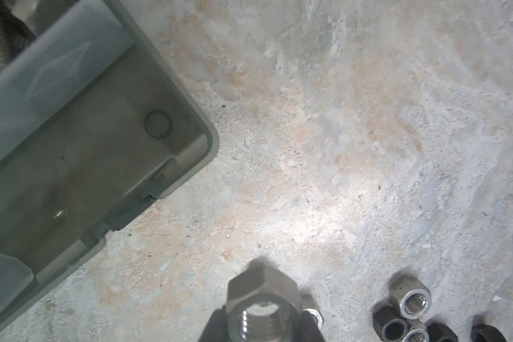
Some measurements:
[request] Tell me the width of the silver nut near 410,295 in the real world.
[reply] Around 2.6 cm.
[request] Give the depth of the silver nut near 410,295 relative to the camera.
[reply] Around 19.0 cm.
